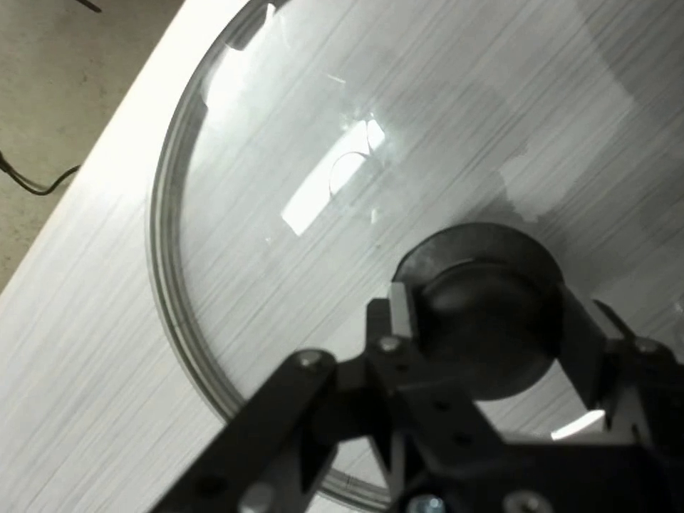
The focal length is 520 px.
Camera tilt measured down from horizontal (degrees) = 67
